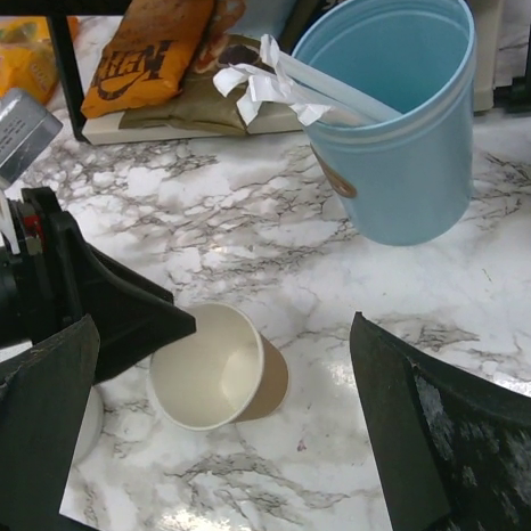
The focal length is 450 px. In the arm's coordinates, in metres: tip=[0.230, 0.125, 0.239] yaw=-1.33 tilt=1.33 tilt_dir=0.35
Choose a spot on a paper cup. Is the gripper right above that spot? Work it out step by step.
Paper cup: at (91, 429)
Going straight down, the gripper lands at: (362, 412)
Offset right in the image ≈ -0.246 m
Offset up in the image ≈ -0.001 m
Image right, in the arm's axes = (cos(yaw), sin(yaw)) = (cos(-1.33), sin(-1.33)) = (0.238, -0.971)
Image up, in the arm's axes = (-sin(yaw), cos(yaw)) = (0.971, 0.238)
Move = offset right * image right + offset up * image up = -0.246 * (0.238, -0.971) + (-0.001) * (0.971, 0.238) = (-0.060, 0.239) m
Target = tip + move = (0.230, 0.125) + (-0.060, 0.239) = (0.170, 0.364) m
Length of the move = sqrt((-0.060)^2 + 0.239^2) = 0.246 m
Lined up (within 0.02 m)? 0.246 >= 0.02, so no
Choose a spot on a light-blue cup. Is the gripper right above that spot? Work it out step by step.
Light-blue cup: at (400, 173)
Going straight down, the gripper lands at: (362, 412)
Offset right in the image ≈ 0.062 m
Offset up in the image ≈ 0.126 m
Image right, in the arm's axes = (cos(yaw), sin(yaw)) = (cos(-1.33), sin(-1.33)) = (0.238, -0.971)
Image up, in the arm's axes = (-sin(yaw), cos(yaw)) = (0.971, 0.238)
Move = offset right * image right + offset up * image up = 0.062 * (0.238, -0.971) + 0.126 * (0.971, 0.238) = (0.137, -0.030) m
Target = tip + move = (0.230, 0.125) + (0.137, -0.030) = (0.367, 0.095) m
Length of the move = sqrt(0.137^2 + (-0.030)^2) = 0.140 m
Lined up (within 0.02 m)? 0.140 >= 0.02, so no
